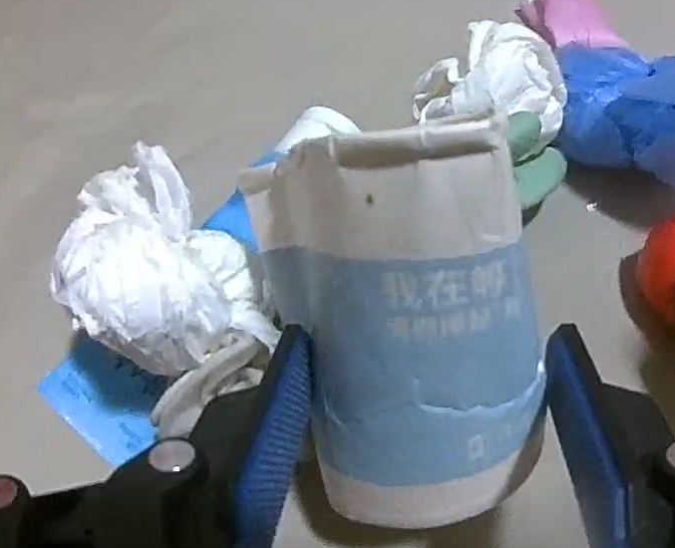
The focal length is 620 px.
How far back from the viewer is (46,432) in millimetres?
165

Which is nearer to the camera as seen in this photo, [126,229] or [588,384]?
[588,384]

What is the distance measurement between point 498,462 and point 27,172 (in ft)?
0.742

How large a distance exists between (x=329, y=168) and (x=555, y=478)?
106 millimetres

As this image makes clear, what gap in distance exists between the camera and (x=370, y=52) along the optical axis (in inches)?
11.70

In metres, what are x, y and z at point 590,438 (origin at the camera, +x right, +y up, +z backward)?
(0.037, -0.026, -0.085)

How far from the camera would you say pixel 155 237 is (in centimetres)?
14.6

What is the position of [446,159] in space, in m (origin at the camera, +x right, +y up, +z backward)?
(0.018, 0.019, -0.098)

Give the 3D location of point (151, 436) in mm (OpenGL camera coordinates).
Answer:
(-54, -47, -165)

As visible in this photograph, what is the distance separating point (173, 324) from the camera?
5.53 inches

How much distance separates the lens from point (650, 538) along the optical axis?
0.064 metres

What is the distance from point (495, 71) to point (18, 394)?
18.4 cm

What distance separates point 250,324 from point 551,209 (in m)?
0.131

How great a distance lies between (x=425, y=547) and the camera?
142mm

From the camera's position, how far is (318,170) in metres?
0.105

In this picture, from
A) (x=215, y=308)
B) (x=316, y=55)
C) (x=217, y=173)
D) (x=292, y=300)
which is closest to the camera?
(x=292, y=300)

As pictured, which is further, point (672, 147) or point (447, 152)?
point (672, 147)

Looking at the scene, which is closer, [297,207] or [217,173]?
[297,207]

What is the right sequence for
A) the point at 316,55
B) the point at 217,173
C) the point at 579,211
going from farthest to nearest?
the point at 316,55 → the point at 217,173 → the point at 579,211

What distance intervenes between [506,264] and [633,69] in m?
0.157

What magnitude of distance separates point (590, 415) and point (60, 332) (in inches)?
6.48

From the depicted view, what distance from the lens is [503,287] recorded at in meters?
0.107

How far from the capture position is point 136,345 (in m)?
0.144
